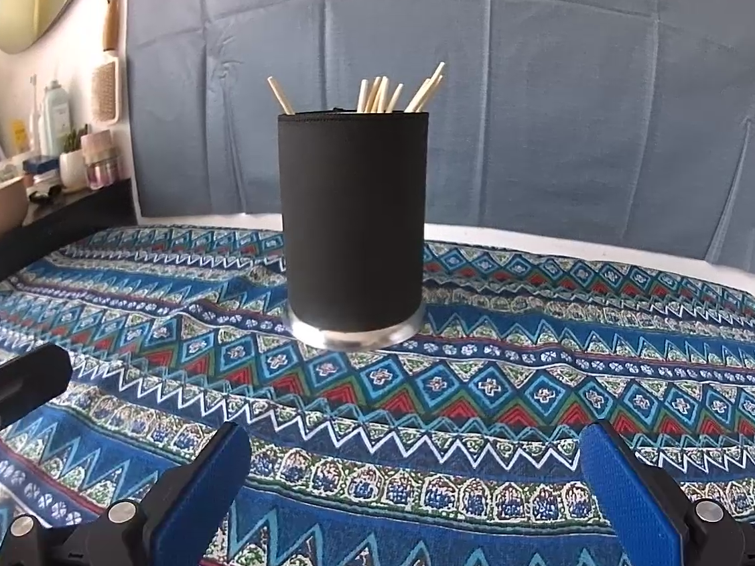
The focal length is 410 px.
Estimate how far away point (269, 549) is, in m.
0.15
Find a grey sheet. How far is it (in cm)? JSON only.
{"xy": [640, 35], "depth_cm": 35.9}
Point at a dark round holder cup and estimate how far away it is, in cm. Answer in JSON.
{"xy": [353, 173], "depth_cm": 24.6}
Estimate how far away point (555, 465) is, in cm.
20.4
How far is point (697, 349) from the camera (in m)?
0.31
